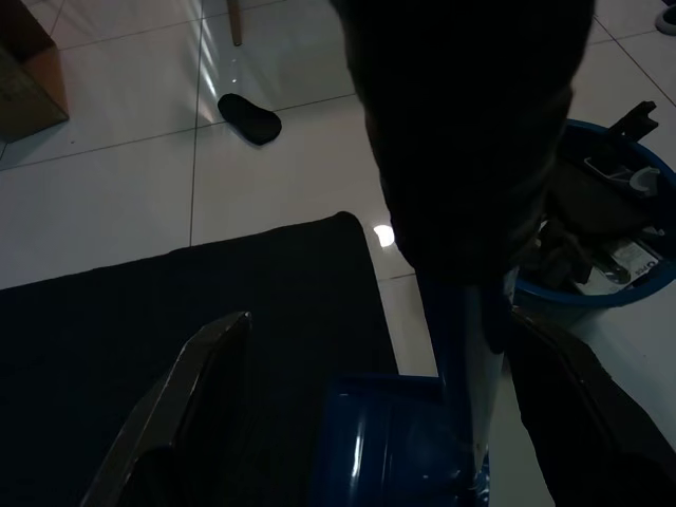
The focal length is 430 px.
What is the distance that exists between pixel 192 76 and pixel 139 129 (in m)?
0.207

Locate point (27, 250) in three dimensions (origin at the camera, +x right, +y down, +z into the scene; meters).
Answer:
(-0.659, -0.002, 0.888)

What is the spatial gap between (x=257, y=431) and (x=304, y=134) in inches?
24.66

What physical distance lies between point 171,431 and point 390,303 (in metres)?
0.681

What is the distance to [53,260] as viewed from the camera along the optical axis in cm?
86.7

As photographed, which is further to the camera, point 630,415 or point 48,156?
point 48,156

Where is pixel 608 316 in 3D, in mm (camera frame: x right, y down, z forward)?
(431, 104, 679)

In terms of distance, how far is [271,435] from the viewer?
2.105 ft

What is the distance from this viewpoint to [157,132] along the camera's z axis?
102.1cm

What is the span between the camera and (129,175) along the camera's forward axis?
961mm

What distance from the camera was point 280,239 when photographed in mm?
825

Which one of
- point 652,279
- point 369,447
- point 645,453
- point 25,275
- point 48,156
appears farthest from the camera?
point 48,156

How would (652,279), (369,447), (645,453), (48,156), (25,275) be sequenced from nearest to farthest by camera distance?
(645,453) < (652,279) < (369,447) < (25,275) < (48,156)

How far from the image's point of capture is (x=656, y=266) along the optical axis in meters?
0.494

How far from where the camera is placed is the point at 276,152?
943 millimetres

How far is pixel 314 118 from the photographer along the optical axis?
3.226 ft

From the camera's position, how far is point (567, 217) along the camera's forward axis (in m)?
0.486

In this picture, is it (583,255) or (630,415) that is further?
(583,255)

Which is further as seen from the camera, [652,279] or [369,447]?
[369,447]

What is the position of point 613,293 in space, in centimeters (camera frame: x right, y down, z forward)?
(31.6, 4.8, 49.0)

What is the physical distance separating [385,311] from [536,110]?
694mm

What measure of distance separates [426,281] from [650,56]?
122.6 centimetres

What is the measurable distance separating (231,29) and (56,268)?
2.456 ft
